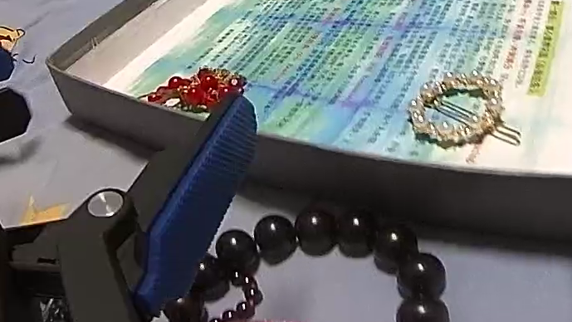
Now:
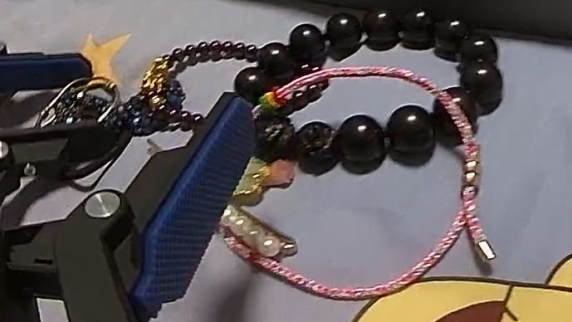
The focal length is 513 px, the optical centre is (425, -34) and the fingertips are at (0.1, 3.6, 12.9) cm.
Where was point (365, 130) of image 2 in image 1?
out of view
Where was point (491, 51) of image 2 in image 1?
[435, 276]
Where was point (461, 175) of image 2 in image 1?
out of view
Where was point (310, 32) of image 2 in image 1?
[238, 241]
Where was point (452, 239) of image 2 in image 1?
out of view
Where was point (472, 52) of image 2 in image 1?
[414, 277]
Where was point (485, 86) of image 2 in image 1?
out of view
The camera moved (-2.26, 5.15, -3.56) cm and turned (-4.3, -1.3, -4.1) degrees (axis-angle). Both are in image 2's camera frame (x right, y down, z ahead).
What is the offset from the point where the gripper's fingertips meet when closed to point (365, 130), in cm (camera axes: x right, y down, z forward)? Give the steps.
Match in image 1: out of view, so can't triangulate
Estimated depth ≈ 14.1 cm
Right of the camera ≈ -1.7 cm
Down from the camera ≈ 4.7 cm
Offset = (right, down, depth) - fingertips = (-1.7, 4.7, 14.1) - (0.1, 3.6, 12.9) = (-1.8, 1.1, 1.2) cm
Would closing now pinch that exact spot? maybe
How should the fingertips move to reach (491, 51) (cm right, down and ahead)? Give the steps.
Match in image 1: (435, 276)
Lens distortion: too large to triangulate
Estimated depth ≈ 17.0 cm
Right of the camera = (x - centre x) · depth / focal length = (491 - 425) · 17.0 / 513 = 2.2 cm
Down from the camera = (y - centre y) · depth / focal length = (51 - (-34)) · 17.0 / 513 = 2.8 cm
Offset = (right, down, depth) - fingertips = (2.2, 2.8, 17.0) - (0.1, 3.6, 12.9) = (2.1, -0.8, 4.1) cm
Would closing now pinch that exact spot? no
